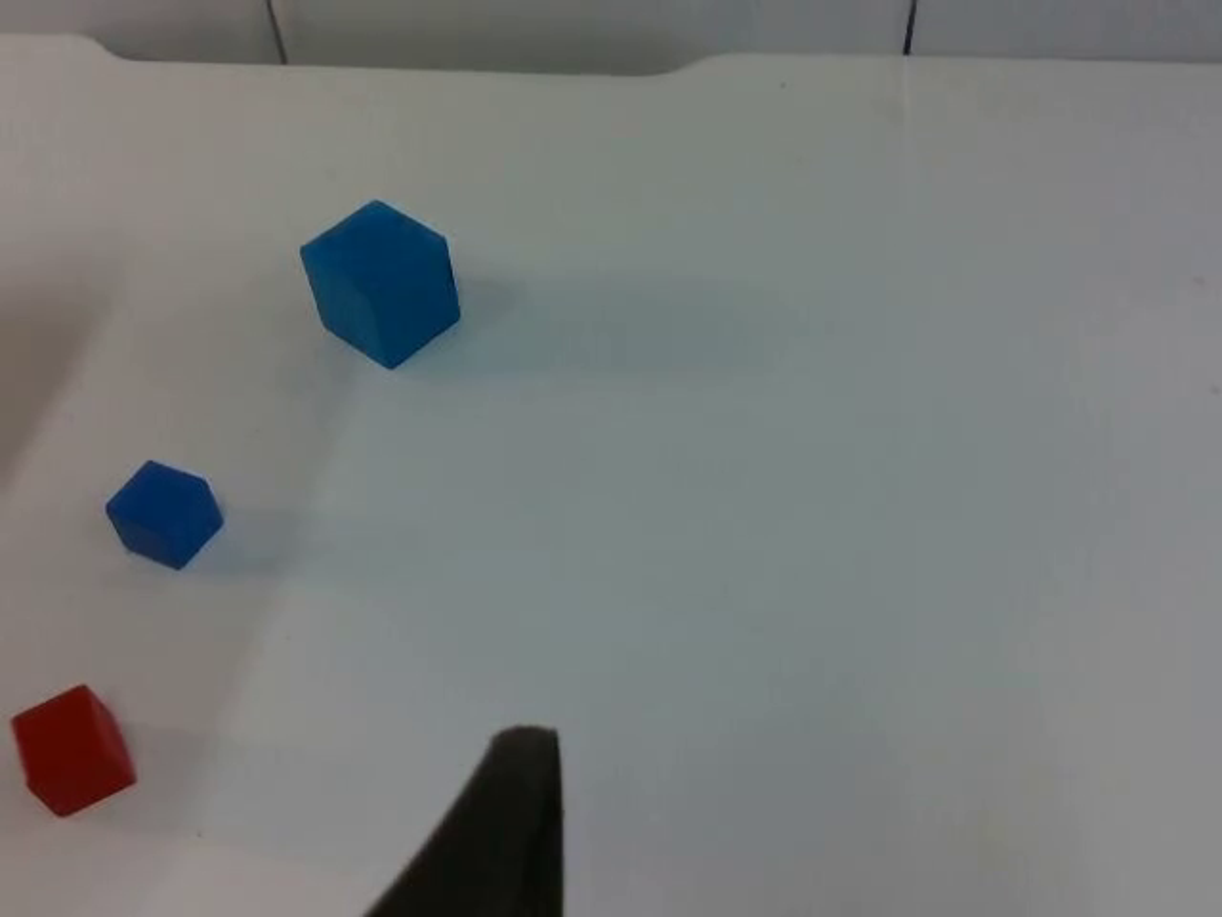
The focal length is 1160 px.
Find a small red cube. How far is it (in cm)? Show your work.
Pixel: (75, 751)
Edges: (48, 701), (96, 803)
Apparent size = √((96 - 48)² + (803 - 701)²) = 113 px
Real size ≈ 4.0 cm
Distance = focal length · real size / apparent size = 1160 · 4.0 / 113 = 41.1 cm
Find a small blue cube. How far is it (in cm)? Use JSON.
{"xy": [165, 512], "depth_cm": 47.4}
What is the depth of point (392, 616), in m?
0.467
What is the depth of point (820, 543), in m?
0.482
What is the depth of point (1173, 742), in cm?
42.0
